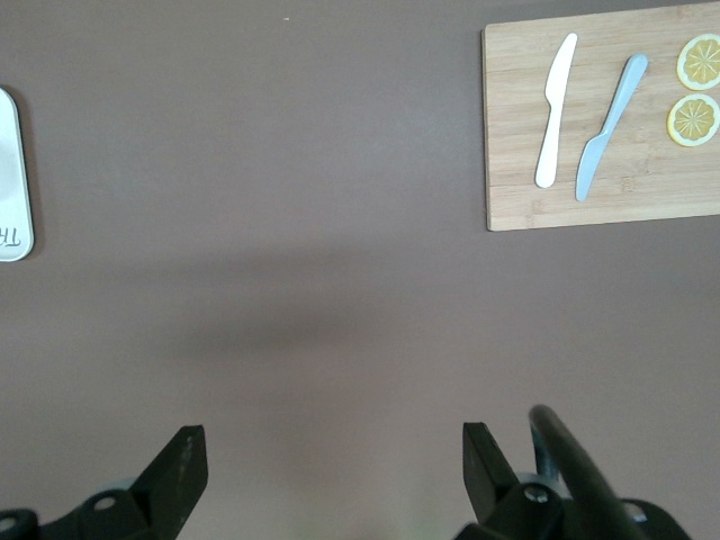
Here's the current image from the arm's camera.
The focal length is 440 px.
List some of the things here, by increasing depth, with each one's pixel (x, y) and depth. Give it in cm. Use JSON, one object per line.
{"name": "light blue knife", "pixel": [636, 66], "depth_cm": 49.8}
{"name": "white knife", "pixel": [558, 75], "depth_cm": 50.5}
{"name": "lemon slice", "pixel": [693, 119], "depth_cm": 50.8}
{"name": "wooden cutting board", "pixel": [641, 174], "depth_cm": 52.4}

